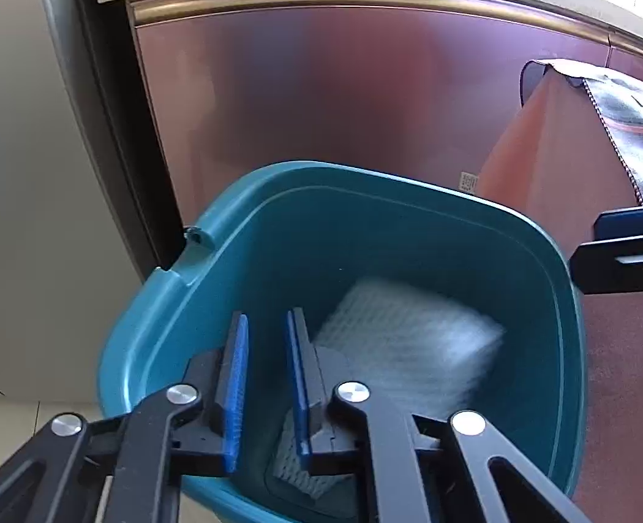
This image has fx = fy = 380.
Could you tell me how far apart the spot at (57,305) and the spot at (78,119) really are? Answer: about 26.9 centimetres
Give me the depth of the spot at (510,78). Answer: about 40.4 centimetres
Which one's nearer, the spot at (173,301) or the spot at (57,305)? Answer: the spot at (173,301)
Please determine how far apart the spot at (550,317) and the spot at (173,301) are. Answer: about 18.5 centimetres
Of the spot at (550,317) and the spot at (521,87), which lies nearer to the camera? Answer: the spot at (550,317)
